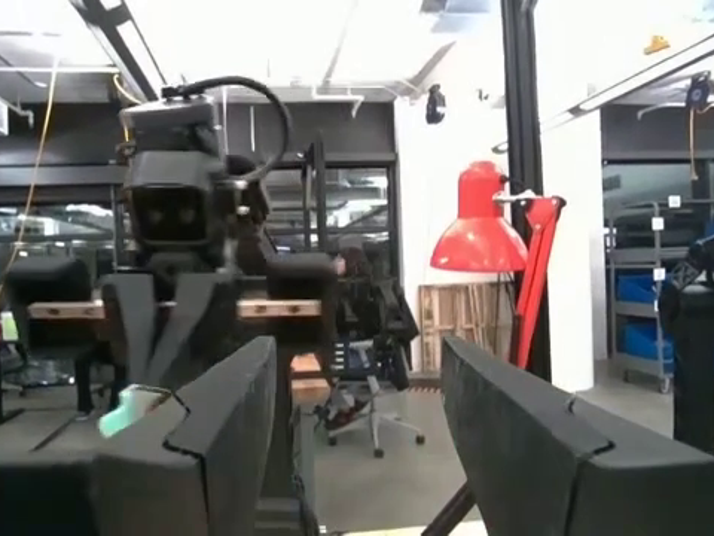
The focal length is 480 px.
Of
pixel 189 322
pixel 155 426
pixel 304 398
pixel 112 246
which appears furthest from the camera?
pixel 112 246

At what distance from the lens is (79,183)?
471.4 centimetres

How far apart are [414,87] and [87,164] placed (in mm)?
3478

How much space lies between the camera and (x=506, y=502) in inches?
3.13

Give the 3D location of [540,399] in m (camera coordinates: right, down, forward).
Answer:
(0.028, 0.020, 0.076)

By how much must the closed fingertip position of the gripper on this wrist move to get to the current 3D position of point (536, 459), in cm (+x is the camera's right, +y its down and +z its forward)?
(2.5, 0.7, -3.9)

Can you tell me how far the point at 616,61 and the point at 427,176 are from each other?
221.5cm

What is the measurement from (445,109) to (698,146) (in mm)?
2739

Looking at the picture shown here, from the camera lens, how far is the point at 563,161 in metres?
4.605

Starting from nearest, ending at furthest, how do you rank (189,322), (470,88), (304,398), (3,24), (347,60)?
1. (189,322)
2. (304,398)
3. (3,24)
4. (347,60)
5. (470,88)

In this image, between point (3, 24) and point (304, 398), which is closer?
point (304, 398)

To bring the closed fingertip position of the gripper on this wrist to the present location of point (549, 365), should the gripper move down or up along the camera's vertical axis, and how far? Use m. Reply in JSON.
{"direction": "down", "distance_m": 0.105}

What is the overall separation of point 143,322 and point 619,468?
0.753 feet

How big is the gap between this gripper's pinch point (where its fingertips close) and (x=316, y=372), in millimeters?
1985

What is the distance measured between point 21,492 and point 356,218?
5419mm

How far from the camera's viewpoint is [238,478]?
0.072 metres

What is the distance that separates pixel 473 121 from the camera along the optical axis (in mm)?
5241

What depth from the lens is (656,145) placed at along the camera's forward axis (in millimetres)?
5381

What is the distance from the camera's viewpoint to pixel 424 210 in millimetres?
5217

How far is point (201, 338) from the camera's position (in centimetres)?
25.1

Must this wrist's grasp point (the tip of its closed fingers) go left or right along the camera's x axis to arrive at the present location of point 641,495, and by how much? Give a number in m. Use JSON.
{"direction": "right", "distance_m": 0.029}

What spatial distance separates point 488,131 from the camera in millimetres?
5244

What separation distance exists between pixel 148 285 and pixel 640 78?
3597mm

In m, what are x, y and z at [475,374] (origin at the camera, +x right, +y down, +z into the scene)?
(0.021, 0.019, 0.089)

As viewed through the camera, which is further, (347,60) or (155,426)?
(347,60)

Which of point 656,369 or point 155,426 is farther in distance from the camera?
point 656,369

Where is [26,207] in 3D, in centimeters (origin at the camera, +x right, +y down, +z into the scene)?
(-338.7, -61.9, 463.5)
